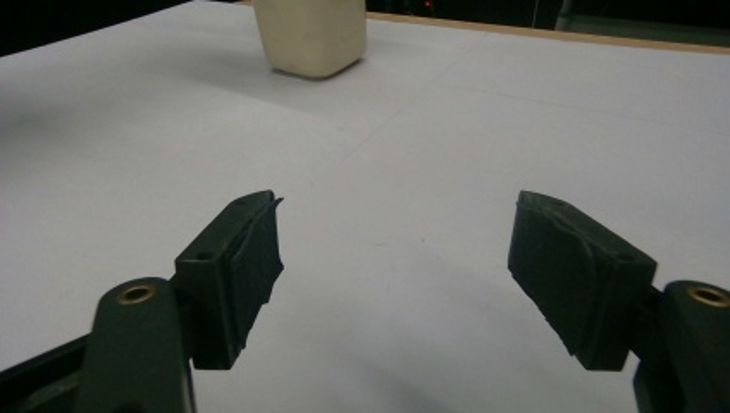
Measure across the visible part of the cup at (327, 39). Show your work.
Physical size ≈ 9.5 cm
Endpoints: (260, 39), (365, 39)
Apparent size = 365 − 260 = 105 px
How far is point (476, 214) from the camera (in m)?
0.19
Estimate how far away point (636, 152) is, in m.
0.22
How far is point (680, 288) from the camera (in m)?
0.07
